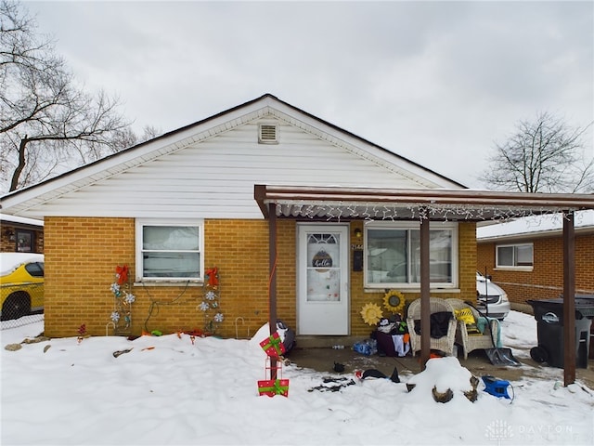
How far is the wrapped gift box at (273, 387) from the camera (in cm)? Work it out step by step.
Edge pixels: (257, 387), (289, 387)
Actual size ≈ 40.4 cm
Size in pixels = 289 − 257 = 32 px
Focal length ≈ 310 px
Distance = focal length × actual size / size in pixels = 310 × 40.4 / 32 = 391.4 cm
